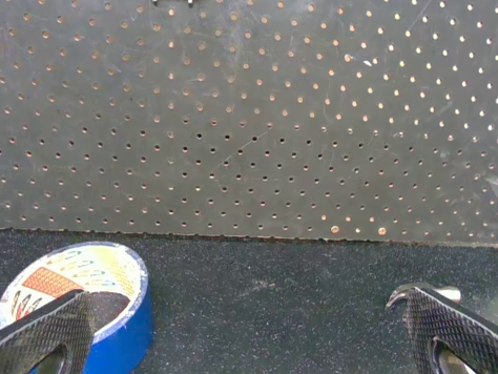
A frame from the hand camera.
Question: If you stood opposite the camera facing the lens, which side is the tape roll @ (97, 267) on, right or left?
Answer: right

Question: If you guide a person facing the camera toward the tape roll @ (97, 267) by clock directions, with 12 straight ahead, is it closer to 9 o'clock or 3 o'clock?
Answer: 3 o'clock

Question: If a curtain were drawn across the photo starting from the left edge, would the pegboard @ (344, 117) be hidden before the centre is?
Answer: no

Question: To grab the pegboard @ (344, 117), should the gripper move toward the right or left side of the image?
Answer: right

